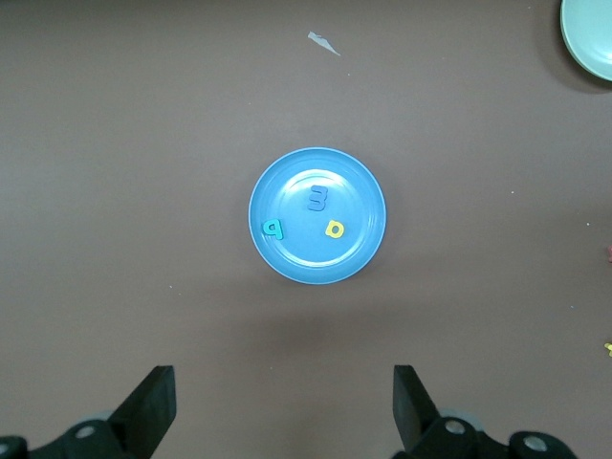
How far from the camera would you say the blue plate at (306, 258) is?
55.6 cm.

What depth would a depth sensor at the camera report for point (593, 372)?
57.5 cm.

From this vantage point, how far off is point (455, 372)?
57.9 cm.

Range to point (162, 266)?
57.2 cm.

Can you tell how far point (455, 251) is from the camera?
55.9 cm.

